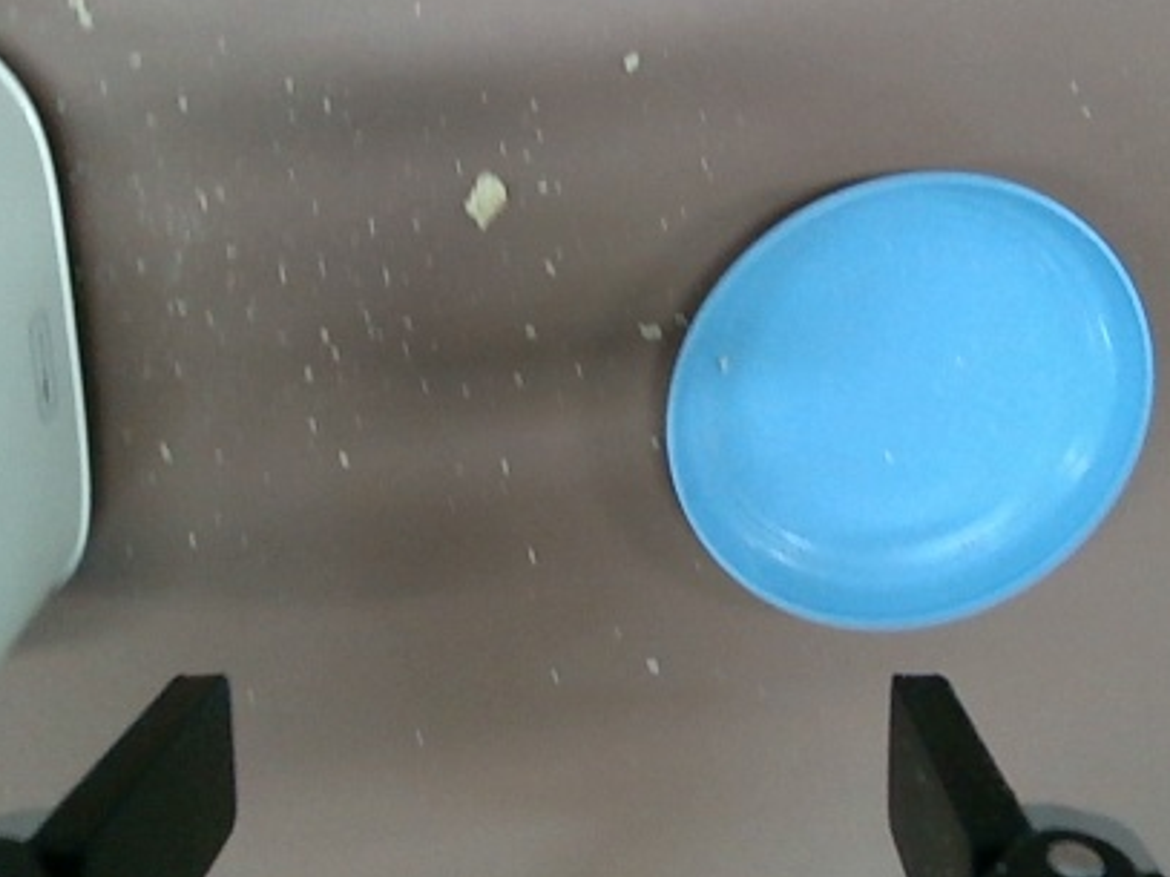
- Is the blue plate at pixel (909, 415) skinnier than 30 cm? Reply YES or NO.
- YES
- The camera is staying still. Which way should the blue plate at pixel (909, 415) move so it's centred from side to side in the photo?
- left
